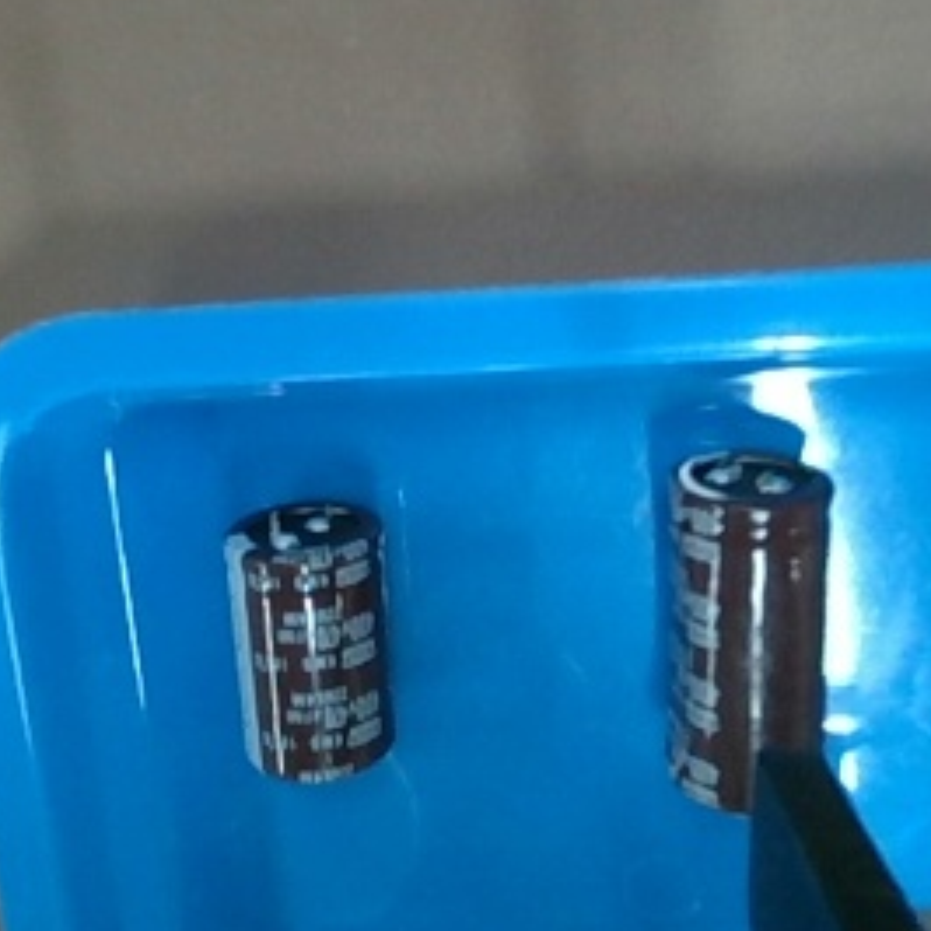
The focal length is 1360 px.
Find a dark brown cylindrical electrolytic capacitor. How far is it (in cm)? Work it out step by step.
Location: (306, 572)
Opposite edges: (302, 504), (317, 781)
Size in pixels = sqrt((317 - 302)^2 + (781 - 504)^2) = 277 px
Physical size ≈ 5.2 cm
Distance from the camera = focal length * physical size / size in pixels = 1360 * 5.2 / 277 = 25.5 cm
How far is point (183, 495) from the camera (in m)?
0.275
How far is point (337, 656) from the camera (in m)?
0.252
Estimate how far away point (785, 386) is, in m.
0.258
